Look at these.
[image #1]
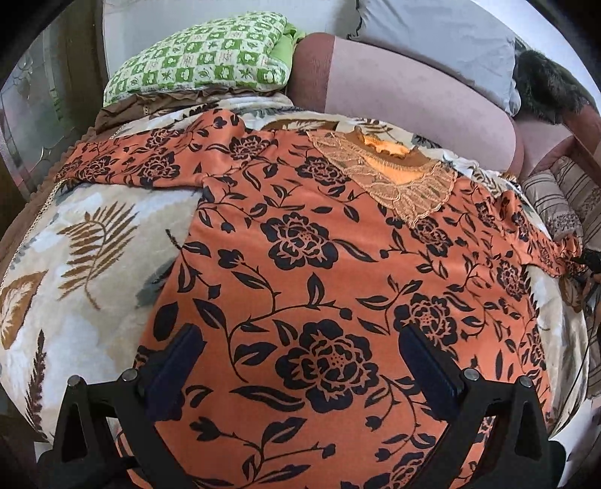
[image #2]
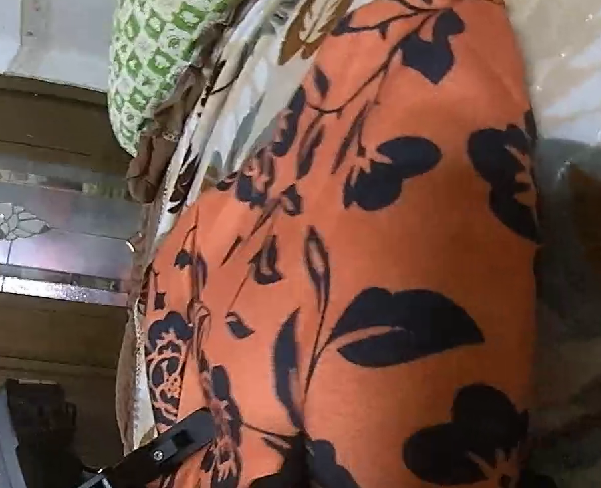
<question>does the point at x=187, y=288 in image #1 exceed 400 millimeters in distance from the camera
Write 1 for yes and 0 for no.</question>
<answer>0</answer>
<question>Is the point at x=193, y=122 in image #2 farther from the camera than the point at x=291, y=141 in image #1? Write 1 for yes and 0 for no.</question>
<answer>1</answer>
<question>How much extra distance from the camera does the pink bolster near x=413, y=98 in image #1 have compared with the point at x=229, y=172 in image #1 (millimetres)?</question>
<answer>163 millimeters</answer>
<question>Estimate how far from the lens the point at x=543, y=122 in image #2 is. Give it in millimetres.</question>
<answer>111 millimeters</answer>
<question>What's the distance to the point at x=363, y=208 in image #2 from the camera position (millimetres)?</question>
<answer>97 millimeters</answer>
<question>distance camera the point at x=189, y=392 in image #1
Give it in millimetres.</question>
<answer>132 millimeters</answer>
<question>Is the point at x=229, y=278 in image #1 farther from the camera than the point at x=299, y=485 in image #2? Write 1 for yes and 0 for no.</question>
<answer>1</answer>
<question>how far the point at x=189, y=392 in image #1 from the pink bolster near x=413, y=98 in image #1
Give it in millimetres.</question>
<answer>684 millimeters</answer>
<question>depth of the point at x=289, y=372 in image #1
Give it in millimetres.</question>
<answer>152 millimeters</answer>
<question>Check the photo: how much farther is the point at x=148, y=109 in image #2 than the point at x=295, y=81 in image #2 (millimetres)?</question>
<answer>294 millimeters</answer>
